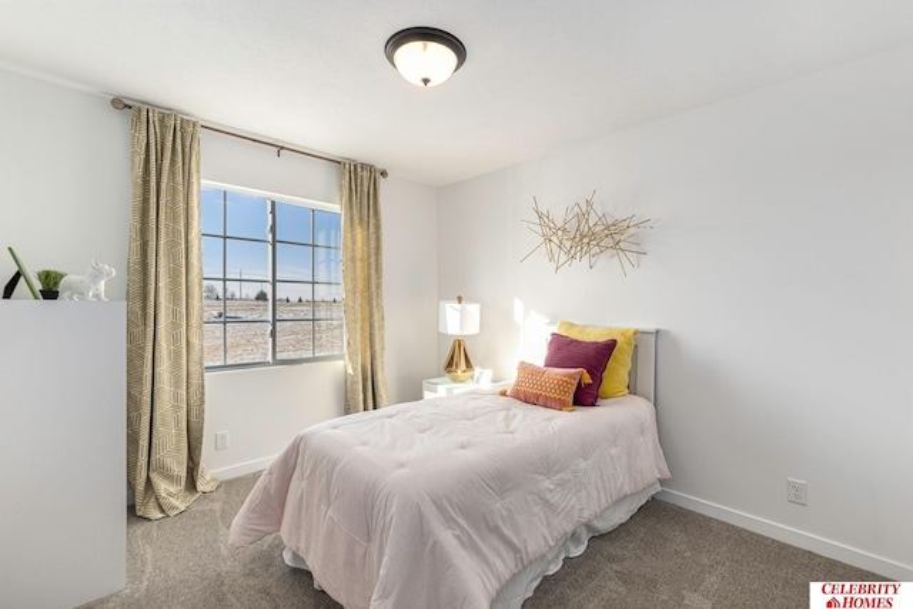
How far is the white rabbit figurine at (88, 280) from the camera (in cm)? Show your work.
Edges: (63, 277), (114, 276)
Physical size: about 23.4 cm
Apparent size = sqrt((114 - 63)^2 + (277 - 276)^2) = 51 px
Focal length: about 430 px
Depth = focal length * physical size / apparent size = 430 * 23.4 / 51 = 197.3 cm
